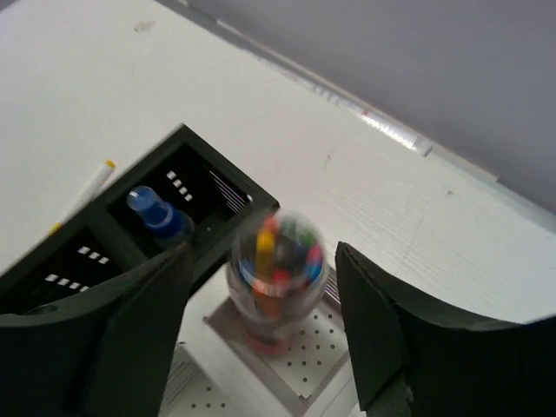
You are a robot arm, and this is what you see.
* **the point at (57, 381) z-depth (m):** 0.062
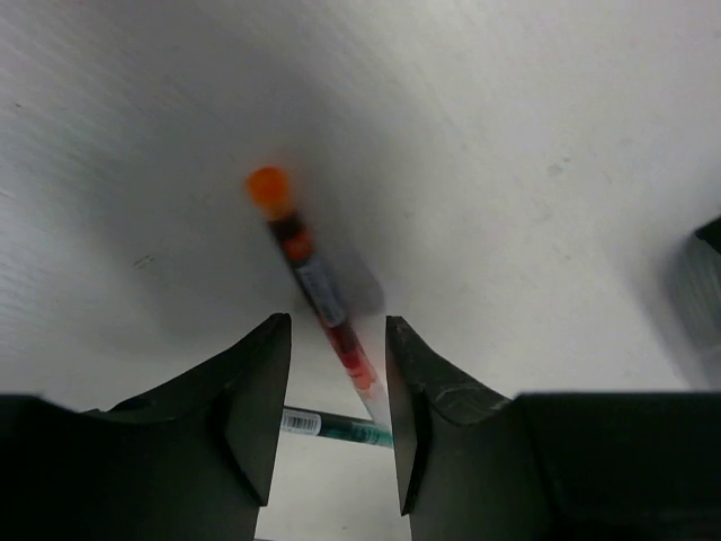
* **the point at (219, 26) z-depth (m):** 0.088
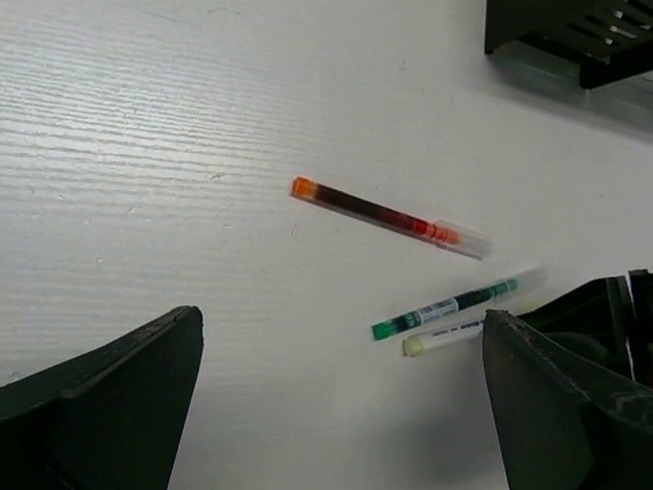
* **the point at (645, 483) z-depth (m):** 0.061
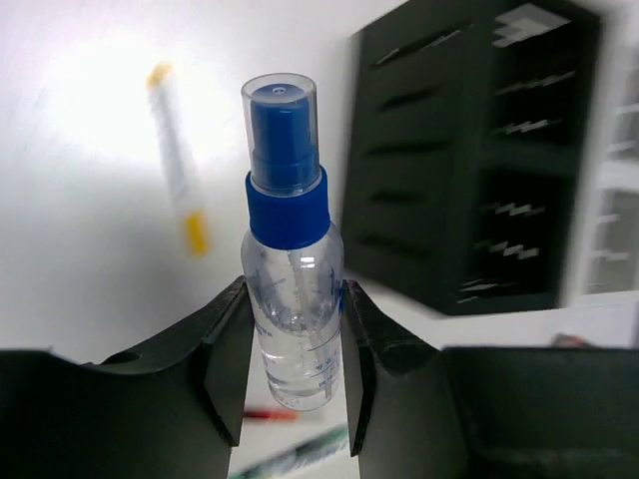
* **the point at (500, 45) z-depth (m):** 0.204
